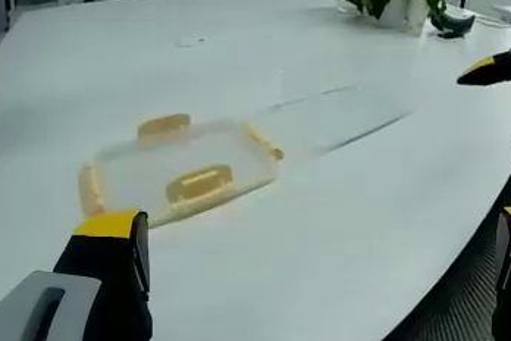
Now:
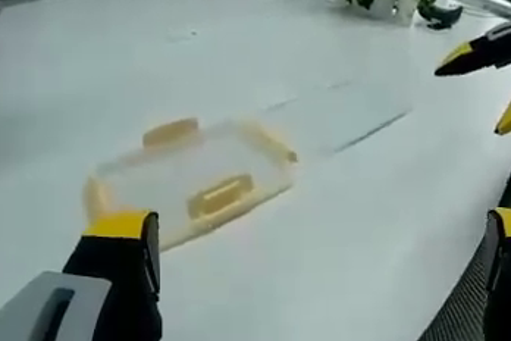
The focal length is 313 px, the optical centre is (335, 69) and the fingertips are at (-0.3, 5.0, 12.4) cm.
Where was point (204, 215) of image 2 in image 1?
[184, 199]
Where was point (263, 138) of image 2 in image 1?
[251, 137]
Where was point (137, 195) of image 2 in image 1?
[126, 185]
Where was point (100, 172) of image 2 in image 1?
[95, 160]
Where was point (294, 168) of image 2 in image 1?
[279, 164]
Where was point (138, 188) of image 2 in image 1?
[129, 177]
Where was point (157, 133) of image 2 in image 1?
[150, 125]
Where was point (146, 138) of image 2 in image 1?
[140, 130]
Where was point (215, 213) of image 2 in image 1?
[195, 199]
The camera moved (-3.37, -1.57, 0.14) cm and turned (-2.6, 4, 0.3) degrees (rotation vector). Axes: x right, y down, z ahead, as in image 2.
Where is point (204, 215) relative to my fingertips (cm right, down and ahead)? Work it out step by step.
Same point in image 1: (184, 199)
Lens distortion: too large to triangulate
Depth ~ 20.1 cm
Right of the camera ~ -9.8 cm
Down from the camera ~ 11.0 cm
From the fingertips = (right, down, depth) - fingertips = (-9.8, 11.0, 20.1) - (-0.3, 5.0, 12.4) = (-9.5, 6.0, 7.7) cm
If I closed now, would that point be between the fingertips? no
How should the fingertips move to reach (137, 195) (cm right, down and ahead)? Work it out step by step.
Same point in image 1: (126, 185)
Lens distortion: too large to triangulate
Depth ~ 21.2 cm
Right of the camera ~ -17.0 cm
Down from the camera ~ 10.8 cm
From the fingertips = (right, down, depth) - fingertips = (-17.0, 10.8, 21.2) - (-0.3, 5.0, 12.4) = (-16.7, 5.8, 8.8) cm
If I closed now, would that point be between the fingertips? no
